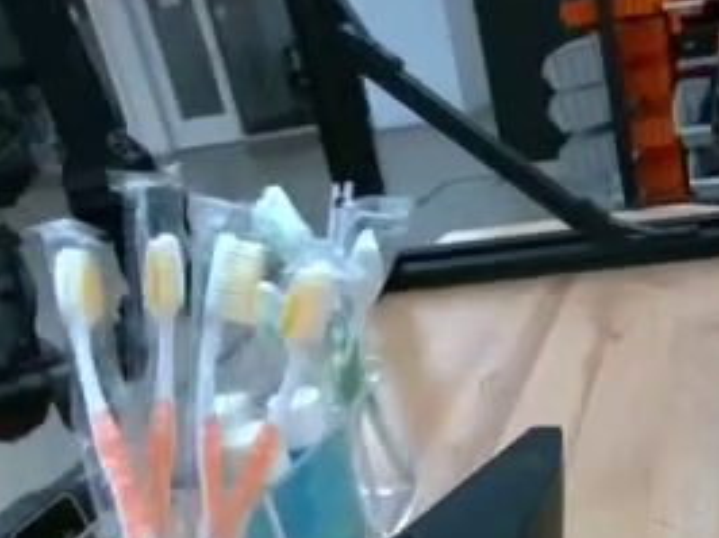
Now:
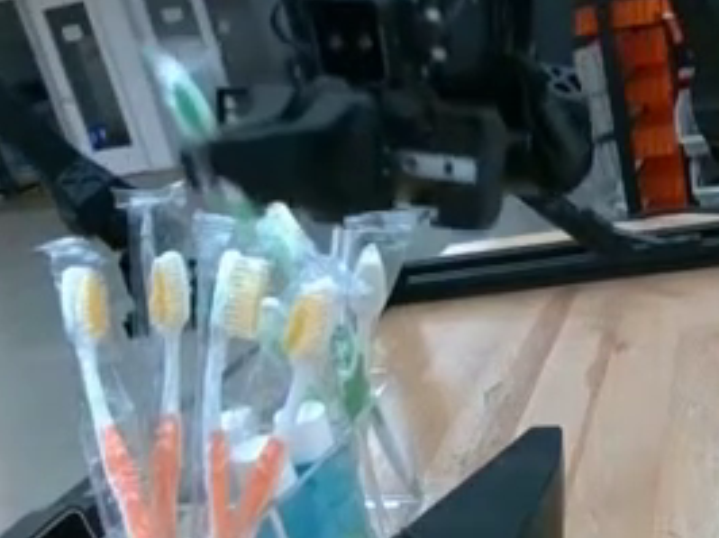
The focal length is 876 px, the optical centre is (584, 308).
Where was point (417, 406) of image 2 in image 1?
[412, 394]
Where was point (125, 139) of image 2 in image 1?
[121, 121]
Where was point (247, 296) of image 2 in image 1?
[242, 280]
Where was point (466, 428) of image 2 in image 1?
[460, 416]
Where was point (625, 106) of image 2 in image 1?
[623, 97]
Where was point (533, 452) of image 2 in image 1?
on the gripper
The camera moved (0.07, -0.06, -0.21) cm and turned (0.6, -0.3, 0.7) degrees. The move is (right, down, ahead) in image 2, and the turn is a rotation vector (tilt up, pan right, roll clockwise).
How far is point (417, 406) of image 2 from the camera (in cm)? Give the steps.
Same point in image 1: (412, 394)
Lens distortion: small
Without the rotation = (412, 394) rotated by (-0.6, 0.3, -0.7) degrees = (418, 405)
Shift in x = 418 - 417 = 1 px, too small to triangulate
Depth by eye ≈ 59.3 cm
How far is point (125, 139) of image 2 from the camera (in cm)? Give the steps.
Same point in image 1: (121, 121)
Lens distortion: small
Without the rotation = (121, 121) rotated by (-0.6, 0.3, -0.7) degrees = (126, 137)
Shift in y = 137 - 139 = -2 px, too small to triangulate
Depth by eye ≈ 477.2 cm
